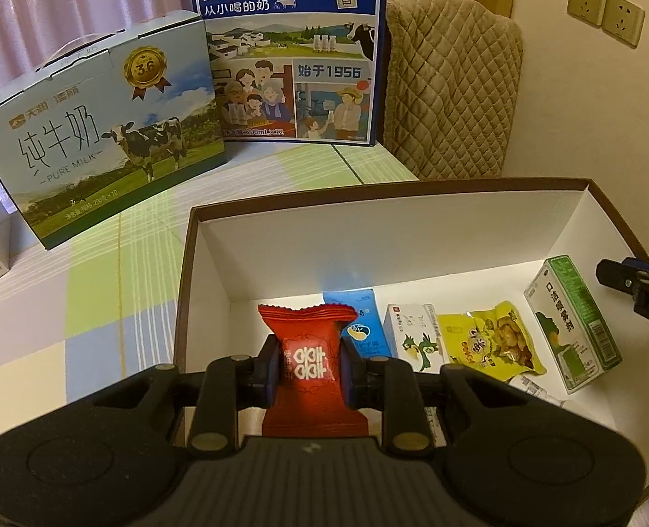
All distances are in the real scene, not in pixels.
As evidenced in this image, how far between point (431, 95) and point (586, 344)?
1.579 ft

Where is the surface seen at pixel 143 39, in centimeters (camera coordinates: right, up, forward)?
(-17.7, 22.1, 25.1)

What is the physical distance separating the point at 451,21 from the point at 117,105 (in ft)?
1.771

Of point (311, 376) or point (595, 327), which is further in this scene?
point (595, 327)

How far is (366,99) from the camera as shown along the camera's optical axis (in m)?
0.396

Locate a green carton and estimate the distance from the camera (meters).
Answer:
(574, 322), 0.229 meters

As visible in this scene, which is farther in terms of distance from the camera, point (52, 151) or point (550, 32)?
point (550, 32)

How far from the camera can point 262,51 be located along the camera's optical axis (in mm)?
352

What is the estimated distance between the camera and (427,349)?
0.234 metres

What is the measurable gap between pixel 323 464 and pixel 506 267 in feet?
1.085

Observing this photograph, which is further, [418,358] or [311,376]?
[418,358]

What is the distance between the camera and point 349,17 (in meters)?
0.312

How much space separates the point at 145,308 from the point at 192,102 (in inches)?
9.06

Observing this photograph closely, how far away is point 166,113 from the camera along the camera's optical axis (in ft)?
1.075

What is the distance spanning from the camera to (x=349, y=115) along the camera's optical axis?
0.417 m

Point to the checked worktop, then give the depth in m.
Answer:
(90, 289), 0.304 m

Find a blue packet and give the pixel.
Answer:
(363, 318)

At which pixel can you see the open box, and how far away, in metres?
(192, 262), 0.193 metres

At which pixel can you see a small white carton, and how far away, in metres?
[413,335], 0.244 metres

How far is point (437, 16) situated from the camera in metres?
0.448

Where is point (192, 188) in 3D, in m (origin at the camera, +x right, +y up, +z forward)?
(-0.163, 0.093, 0.399)

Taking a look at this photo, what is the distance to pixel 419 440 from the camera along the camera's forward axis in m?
0.061

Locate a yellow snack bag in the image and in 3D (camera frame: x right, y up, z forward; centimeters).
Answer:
(496, 340), at (14.4, -6.4, 25.7)
